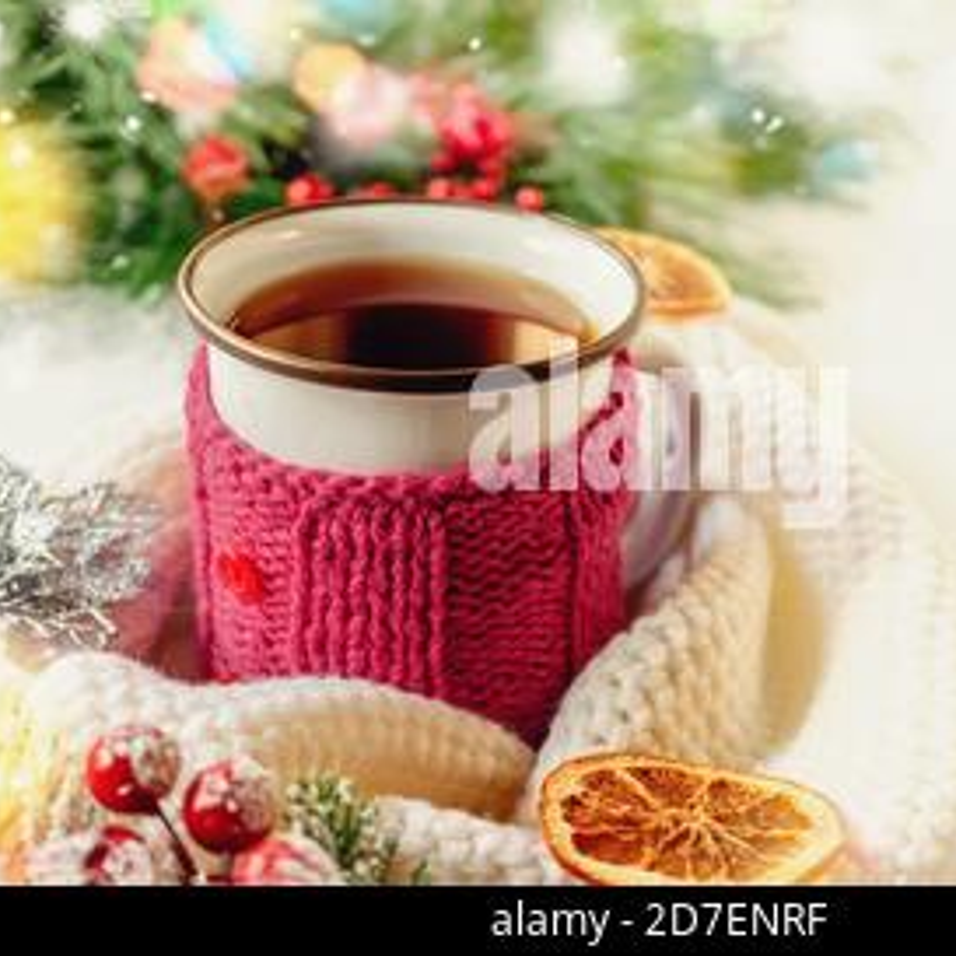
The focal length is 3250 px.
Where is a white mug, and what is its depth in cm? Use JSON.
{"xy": [421, 397], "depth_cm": 58.2}
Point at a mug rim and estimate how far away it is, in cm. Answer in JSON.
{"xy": [400, 376], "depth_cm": 57.9}
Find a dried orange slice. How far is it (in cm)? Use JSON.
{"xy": [684, 824], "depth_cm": 57.2}
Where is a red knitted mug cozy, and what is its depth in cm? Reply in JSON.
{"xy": [407, 569], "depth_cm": 59.3}
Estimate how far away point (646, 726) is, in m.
0.602
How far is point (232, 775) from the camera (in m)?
0.550
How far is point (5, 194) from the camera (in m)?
0.730
